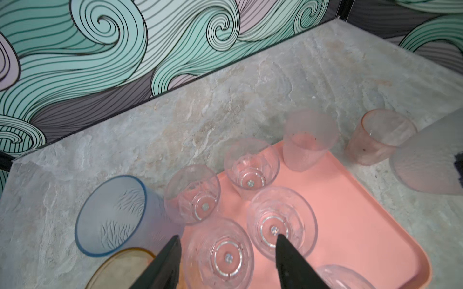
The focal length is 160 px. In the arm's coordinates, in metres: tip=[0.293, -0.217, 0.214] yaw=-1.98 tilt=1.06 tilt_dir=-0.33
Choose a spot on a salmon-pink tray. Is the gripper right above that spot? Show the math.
Salmon-pink tray: at (364, 242)
Spot straight below the gripper: (245, 254)
Offset right in the image ≈ 0.185 m
Offset up in the image ≈ 0.014 m
Image right, in the arm's axes = (cos(yaw), sin(yaw)) = (cos(-1.98), sin(-1.98)) = (-0.398, -0.917)
Image up, in the arm's axes = (-sin(yaw), cos(yaw)) = (0.917, -0.398)
Move = offset right × image right + offset up × image up = 0.185 × (-0.398, -0.917) + 0.014 × (0.917, -0.398) = (-0.061, -0.175) m
Goal = tip + move = (0.293, -0.217) + (-0.061, -0.175) = (0.232, -0.392) m
Distance to move = √((-0.061)² + (-0.175)²) = 0.185 m
Lined up (within 0.02 m)? 0.185 ≥ 0.02, so no
